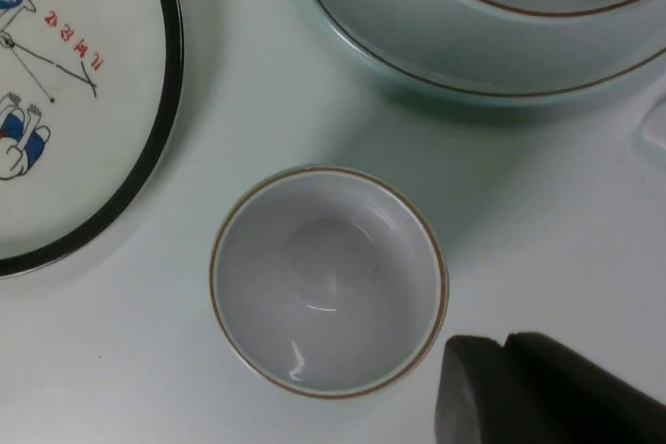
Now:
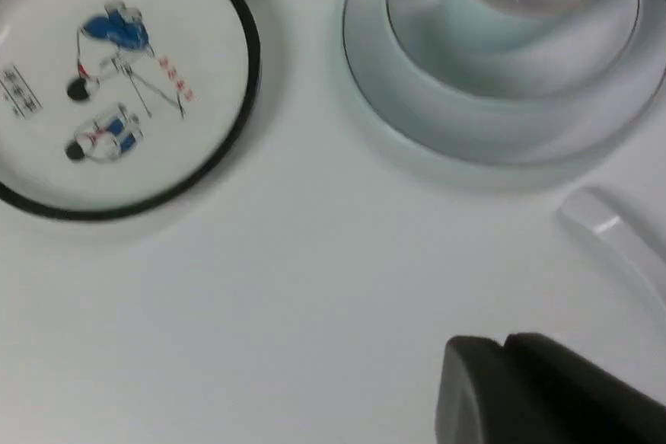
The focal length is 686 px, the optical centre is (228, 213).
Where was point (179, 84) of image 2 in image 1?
[79, 48]
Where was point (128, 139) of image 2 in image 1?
[33, 142]
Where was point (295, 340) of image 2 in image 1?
hidden
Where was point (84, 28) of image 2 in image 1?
out of view
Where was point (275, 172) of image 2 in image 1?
[236, 147]
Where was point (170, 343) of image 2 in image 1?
[149, 396]
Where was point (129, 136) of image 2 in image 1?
[33, 137]
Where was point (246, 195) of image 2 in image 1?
[205, 186]
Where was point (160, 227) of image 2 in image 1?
[104, 249]
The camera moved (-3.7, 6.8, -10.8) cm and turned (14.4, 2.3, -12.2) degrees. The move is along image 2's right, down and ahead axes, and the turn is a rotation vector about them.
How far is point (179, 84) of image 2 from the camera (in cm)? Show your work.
In image 1: (79, 48)
Lens distortion: small
Corrected for the turn = (79, 48) rotated by (-14.4, -2.3, 12.2) degrees = (75, 192)
Shift in y = 192 - 84 = 108 px
Pixels from centre = 192 - 213 = -21 px
Depth = (focal length * move down - pixels from centre * move ahead) / shift = (686 * 6.8 - (-21) * (-10.8)) / 108 = (4664.8 - 226.8) / 108 = 4438 / 108 = 41.1 cm
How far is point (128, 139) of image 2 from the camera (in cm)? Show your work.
In image 1: (33, 142)
Lens distortion: small
Corrected for the turn = (33, 142) rotated by (-14.4, -2.3, 12.2) degrees = (5, 271)
Shift in y = 271 - 139 = 132 px
Pixels from centre = 271 - 213 = 58 px
Depth = (focal length * move down - pixels from centre * move ahead) / shift = (686 * 6.8 - 58 * (-10.8)) / 132 = (4664.8 - (-626.4)) / 132 = 5291.2 / 132 = 40.1 cm
